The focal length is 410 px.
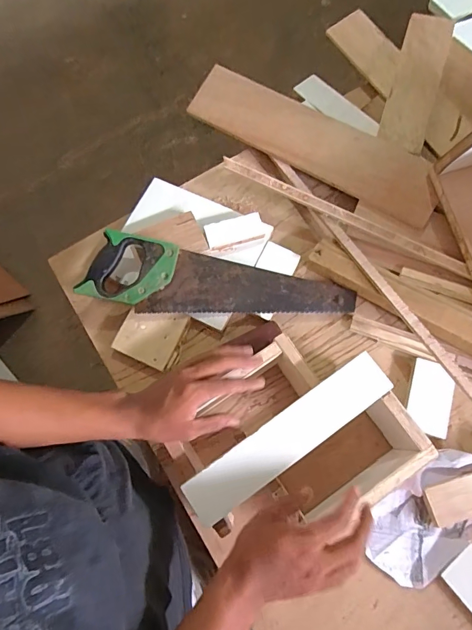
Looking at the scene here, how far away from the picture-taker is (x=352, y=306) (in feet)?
2.297

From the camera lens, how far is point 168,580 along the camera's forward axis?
48.5 centimetres

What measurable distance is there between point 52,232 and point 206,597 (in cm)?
157.9

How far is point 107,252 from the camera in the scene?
25.97 inches

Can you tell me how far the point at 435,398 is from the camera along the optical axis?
647mm

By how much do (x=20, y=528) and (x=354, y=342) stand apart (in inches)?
20.96

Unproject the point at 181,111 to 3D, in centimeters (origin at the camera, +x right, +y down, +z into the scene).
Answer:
(-23.2, -86.8, 176.9)

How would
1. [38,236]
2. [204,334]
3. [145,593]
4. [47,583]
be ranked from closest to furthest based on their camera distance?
1. [47,583]
2. [145,593]
3. [204,334]
4. [38,236]

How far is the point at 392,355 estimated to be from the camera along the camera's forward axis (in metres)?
0.684

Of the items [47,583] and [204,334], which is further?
[204,334]

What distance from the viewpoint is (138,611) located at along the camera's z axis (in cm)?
40.5

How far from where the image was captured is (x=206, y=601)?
0.412 metres

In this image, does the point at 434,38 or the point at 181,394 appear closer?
the point at 181,394

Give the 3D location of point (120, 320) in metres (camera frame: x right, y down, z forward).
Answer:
(-0.193, 0.009, 0.690)

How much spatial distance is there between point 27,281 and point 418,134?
1346mm

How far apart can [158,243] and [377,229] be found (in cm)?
37.1

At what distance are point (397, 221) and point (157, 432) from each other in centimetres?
54.5

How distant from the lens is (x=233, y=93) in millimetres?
777

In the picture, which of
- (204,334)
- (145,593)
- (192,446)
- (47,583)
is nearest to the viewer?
(47,583)

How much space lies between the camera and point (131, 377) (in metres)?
0.667

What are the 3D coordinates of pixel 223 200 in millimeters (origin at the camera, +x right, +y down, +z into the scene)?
(-23, -210, 760)

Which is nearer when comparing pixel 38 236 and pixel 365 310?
pixel 365 310

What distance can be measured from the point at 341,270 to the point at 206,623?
520mm
